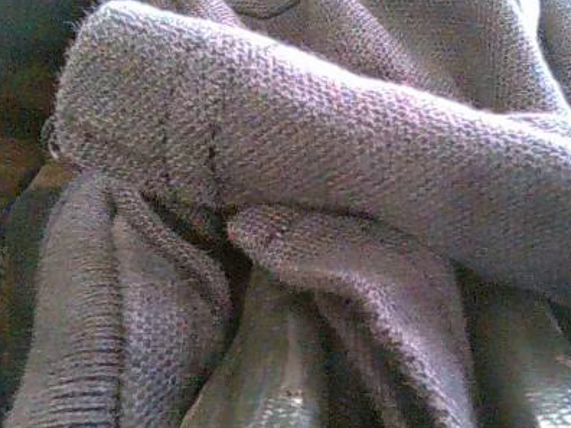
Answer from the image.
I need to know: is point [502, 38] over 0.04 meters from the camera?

Yes.

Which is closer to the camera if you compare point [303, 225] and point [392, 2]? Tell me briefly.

Between point [303, 225] and point [392, 2], the one that comes first in depth is point [303, 225].

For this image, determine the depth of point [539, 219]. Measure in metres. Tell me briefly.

Relative to the camera, point [539, 219] sits at a depth of 0.064 meters.

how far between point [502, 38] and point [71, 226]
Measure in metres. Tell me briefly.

The straight-line distance between point [502, 38] and point [71, 226] is 0.073 meters.

